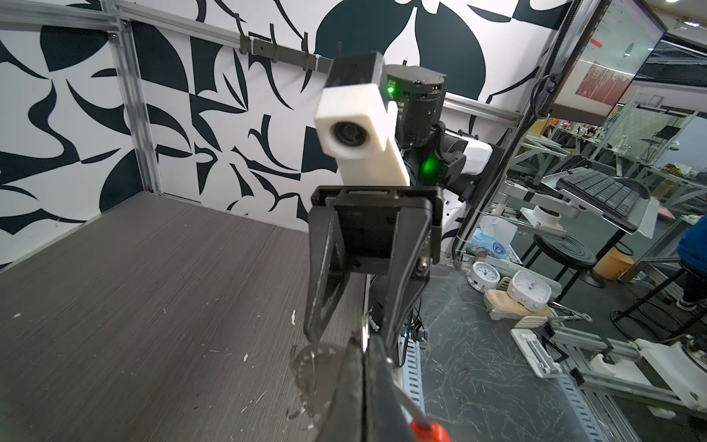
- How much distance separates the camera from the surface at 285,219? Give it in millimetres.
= 844
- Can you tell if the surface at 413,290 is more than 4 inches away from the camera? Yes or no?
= Yes
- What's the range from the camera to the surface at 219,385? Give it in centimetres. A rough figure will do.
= 41
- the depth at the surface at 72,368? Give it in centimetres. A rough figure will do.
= 39
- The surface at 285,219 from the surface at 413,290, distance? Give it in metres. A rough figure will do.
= 0.73
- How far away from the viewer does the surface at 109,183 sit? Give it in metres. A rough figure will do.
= 0.68
